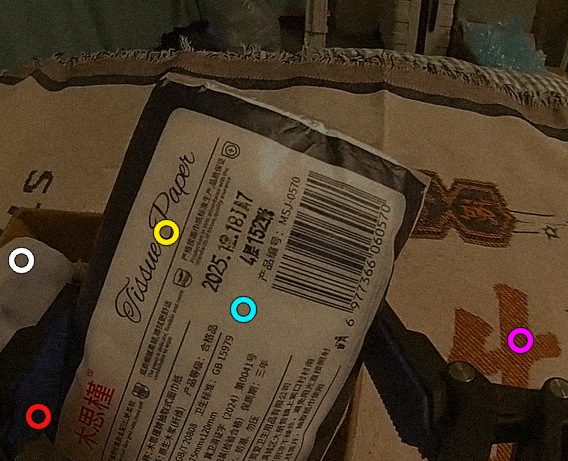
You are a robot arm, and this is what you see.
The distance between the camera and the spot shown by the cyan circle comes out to 9 cm.
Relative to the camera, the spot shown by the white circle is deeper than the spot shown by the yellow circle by 6 cm.
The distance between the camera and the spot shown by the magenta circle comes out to 26 cm.
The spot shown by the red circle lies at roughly 7 cm from the camera.
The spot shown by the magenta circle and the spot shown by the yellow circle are 29 cm apart.
